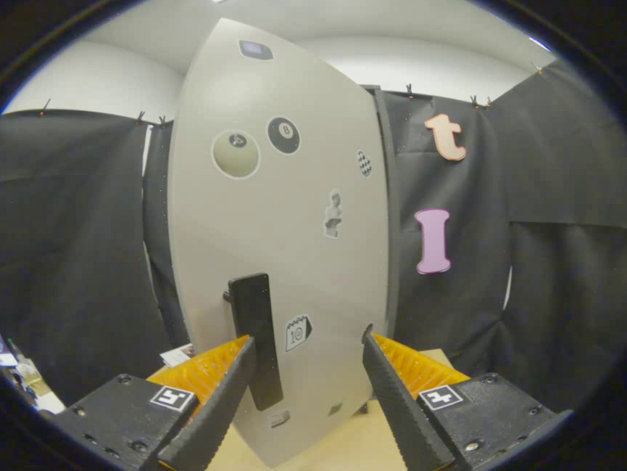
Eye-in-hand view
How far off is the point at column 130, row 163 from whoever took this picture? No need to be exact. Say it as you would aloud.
Thirty-seven inches.
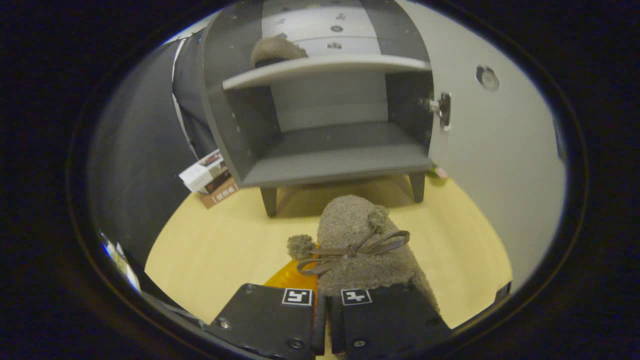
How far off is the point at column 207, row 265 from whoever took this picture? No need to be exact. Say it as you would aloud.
Nine inches.
